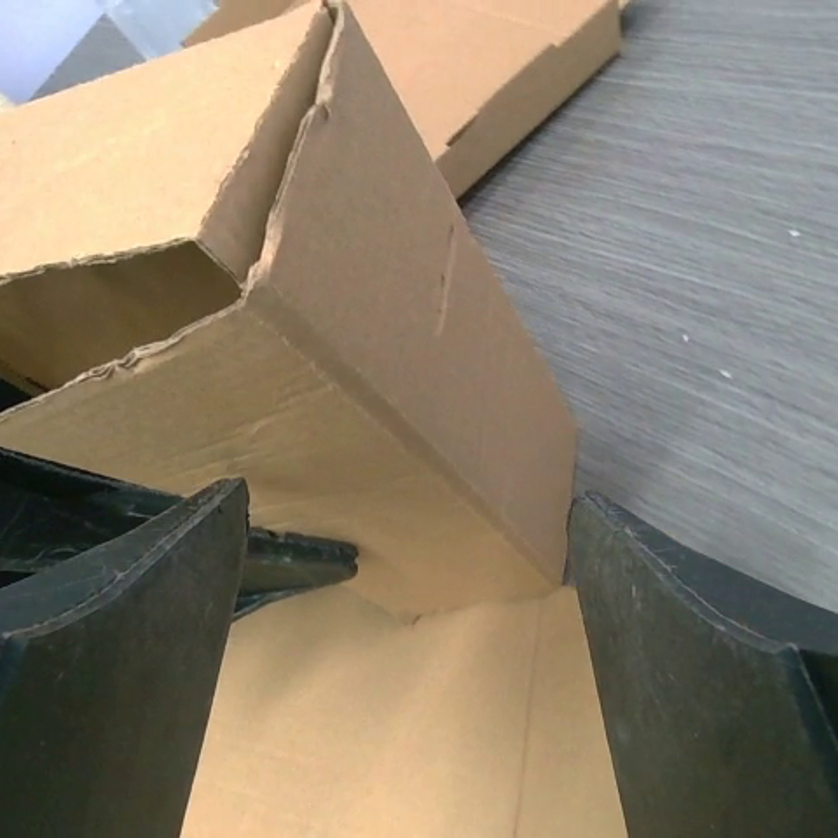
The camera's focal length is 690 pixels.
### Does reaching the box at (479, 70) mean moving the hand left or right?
right

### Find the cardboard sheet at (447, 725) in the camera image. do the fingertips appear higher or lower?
Higher

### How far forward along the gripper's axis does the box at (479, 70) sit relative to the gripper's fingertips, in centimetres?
30

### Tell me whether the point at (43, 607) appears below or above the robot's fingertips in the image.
Below

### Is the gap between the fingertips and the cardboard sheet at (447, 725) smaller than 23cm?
Yes

